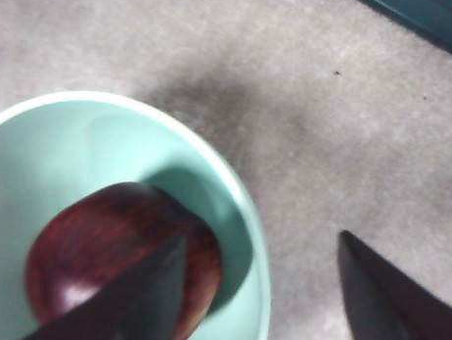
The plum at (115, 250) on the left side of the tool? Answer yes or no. Yes
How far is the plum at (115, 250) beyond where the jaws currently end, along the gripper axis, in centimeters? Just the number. 0.8
